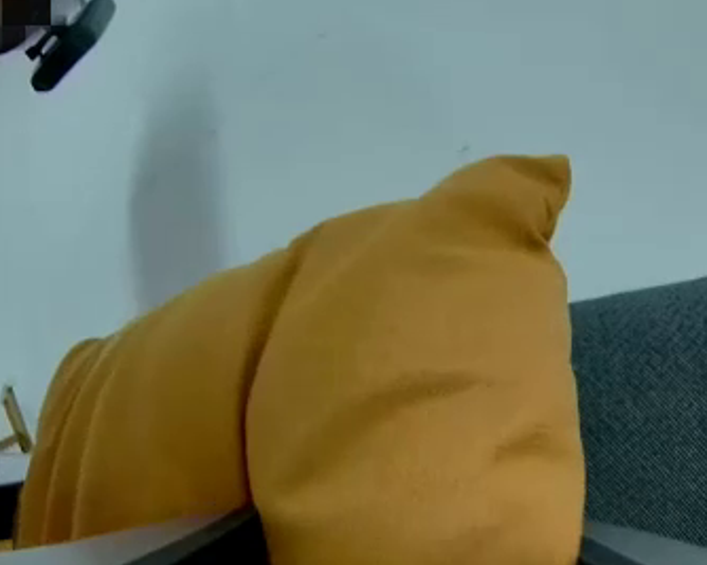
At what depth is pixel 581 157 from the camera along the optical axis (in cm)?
18.6

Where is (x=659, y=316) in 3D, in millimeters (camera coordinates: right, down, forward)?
(168, 9, 133)

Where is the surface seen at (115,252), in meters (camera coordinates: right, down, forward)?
(-0.367, -0.061, 0.454)

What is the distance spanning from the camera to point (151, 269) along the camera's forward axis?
0.407 metres

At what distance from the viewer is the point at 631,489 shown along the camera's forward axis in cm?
10.7

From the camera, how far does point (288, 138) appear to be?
0.290 metres

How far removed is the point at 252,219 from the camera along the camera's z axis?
0.315 m

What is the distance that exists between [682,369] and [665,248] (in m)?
0.090

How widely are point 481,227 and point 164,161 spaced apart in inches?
16.73

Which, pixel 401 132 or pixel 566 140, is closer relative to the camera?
pixel 566 140

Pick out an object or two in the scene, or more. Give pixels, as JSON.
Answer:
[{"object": "cushion", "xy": [428, 424]}]

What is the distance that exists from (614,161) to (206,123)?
0.377m

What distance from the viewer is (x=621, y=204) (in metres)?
0.174

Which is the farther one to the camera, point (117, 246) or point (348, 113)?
point (117, 246)

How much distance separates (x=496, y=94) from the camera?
0.209 meters

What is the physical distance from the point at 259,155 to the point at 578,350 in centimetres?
30.8

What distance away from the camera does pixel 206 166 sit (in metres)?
0.342
